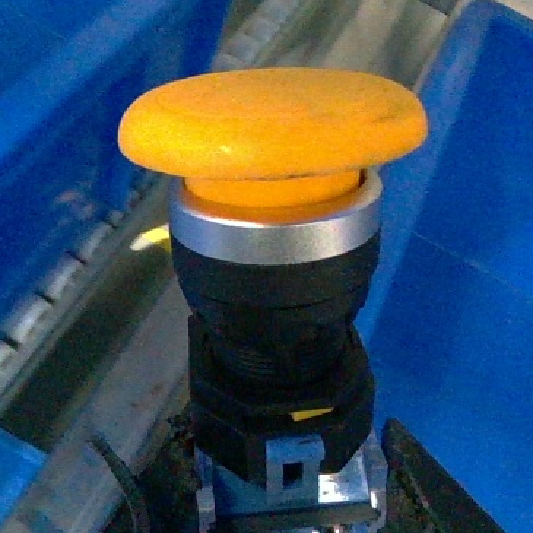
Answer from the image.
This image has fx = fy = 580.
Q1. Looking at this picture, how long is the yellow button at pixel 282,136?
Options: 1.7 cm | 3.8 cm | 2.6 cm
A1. 3.8 cm

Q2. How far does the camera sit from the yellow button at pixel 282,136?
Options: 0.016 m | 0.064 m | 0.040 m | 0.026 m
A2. 0.064 m

